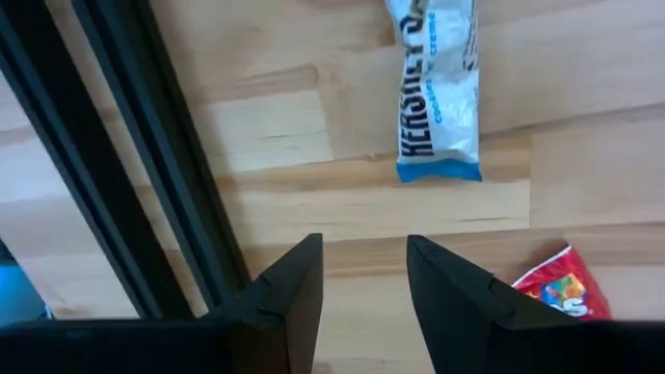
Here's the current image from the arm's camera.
the small red crinkly candy packet horizontal side vs hand: right
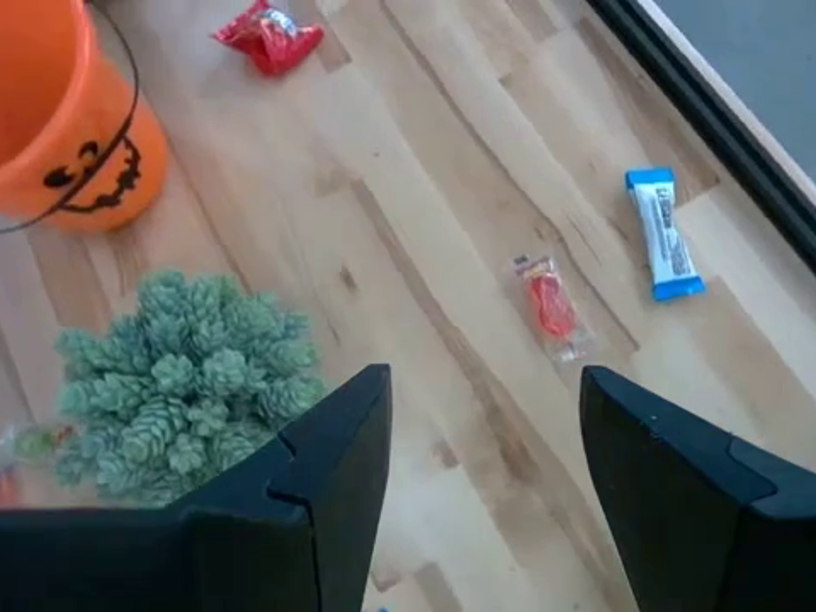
the orange bucket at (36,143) horizontal side vs hand: left
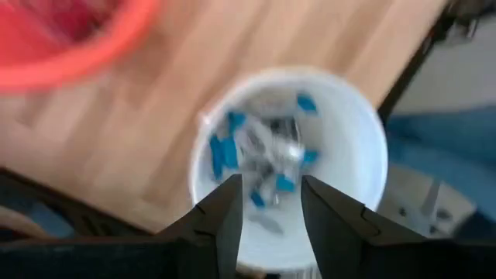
the orange bucket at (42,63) horizontal side vs hand: left
